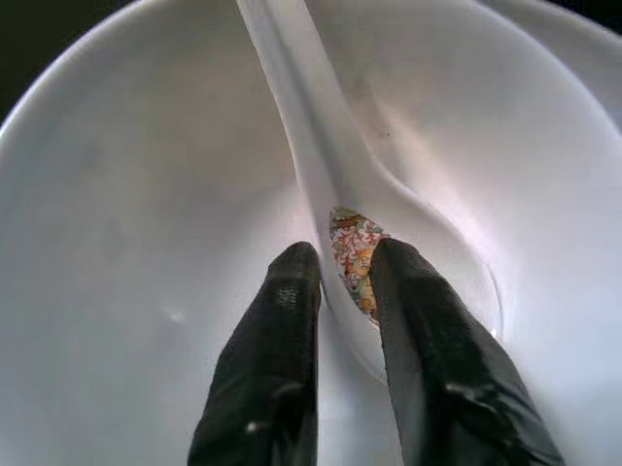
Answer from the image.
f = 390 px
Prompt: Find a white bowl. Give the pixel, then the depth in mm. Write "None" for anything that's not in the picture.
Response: (x=116, y=243), 107 mm

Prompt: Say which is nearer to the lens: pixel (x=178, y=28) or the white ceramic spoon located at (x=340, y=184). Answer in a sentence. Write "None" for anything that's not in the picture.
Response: In the comparison between pixel (x=178, y=28) and the white ceramic spoon located at (x=340, y=184), the closer to the camera is pixel (x=178, y=28).

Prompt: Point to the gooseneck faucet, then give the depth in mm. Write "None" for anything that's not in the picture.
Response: None

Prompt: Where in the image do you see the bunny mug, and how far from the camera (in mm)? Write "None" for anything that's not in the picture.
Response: None

